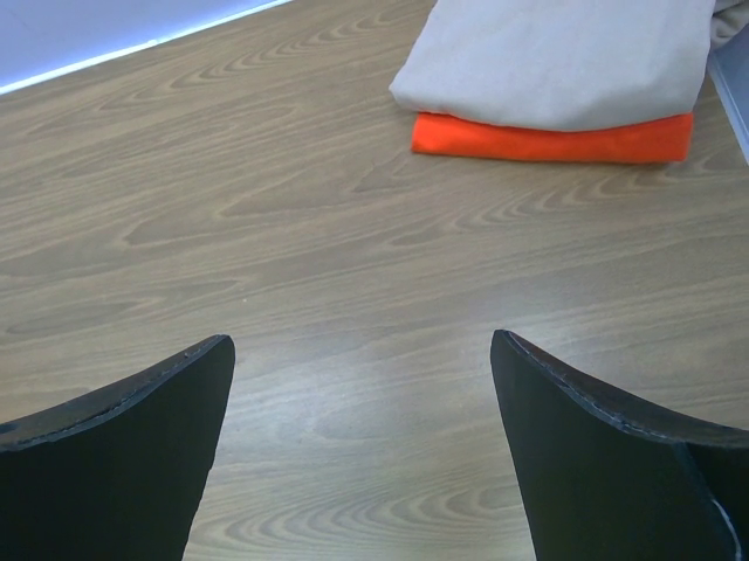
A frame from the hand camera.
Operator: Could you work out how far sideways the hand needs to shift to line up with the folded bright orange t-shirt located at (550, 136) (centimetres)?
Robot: 13.8 centimetres to the right
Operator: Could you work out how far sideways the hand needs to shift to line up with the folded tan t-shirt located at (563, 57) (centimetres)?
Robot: 13.7 centimetres to the right
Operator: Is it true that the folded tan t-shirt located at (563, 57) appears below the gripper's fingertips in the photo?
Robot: no
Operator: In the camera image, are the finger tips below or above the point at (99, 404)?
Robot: above
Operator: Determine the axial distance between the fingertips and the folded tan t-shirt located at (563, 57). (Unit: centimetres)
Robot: 24.6 centimetres
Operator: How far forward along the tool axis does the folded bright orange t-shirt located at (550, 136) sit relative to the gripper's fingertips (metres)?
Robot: 0.228 metres
